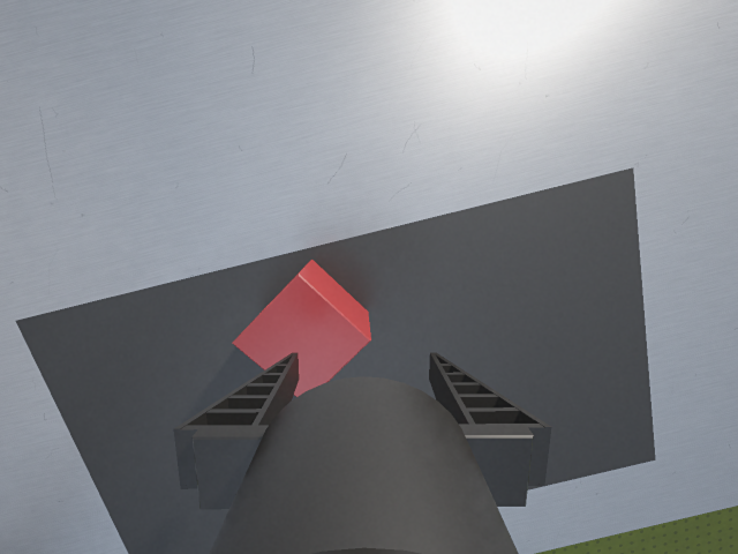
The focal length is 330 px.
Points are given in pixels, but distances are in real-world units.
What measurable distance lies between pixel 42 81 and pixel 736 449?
602mm

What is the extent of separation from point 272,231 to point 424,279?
117mm

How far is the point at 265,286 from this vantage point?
0.802 ft

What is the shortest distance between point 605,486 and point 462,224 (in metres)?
0.267

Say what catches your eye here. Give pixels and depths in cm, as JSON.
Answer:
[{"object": "block", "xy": [308, 328], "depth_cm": 19.2}]

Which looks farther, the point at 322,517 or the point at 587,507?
the point at 587,507

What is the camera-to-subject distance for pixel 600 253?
24.9cm

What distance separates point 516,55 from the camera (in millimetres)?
220

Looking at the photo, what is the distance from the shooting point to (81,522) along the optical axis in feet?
0.915

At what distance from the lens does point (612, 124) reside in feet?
0.757

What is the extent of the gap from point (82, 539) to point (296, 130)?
1.253 ft

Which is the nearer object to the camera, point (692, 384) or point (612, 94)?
point (612, 94)

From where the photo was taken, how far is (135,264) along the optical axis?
23.8 cm

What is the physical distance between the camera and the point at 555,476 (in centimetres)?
28.6

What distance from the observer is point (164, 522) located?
281 millimetres

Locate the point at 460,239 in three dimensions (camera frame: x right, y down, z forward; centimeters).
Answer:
(6.7, -2.7, 24.3)

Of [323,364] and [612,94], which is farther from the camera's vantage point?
[612,94]

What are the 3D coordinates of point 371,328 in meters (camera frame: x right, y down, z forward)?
(0.002, 0.039, 0.254)
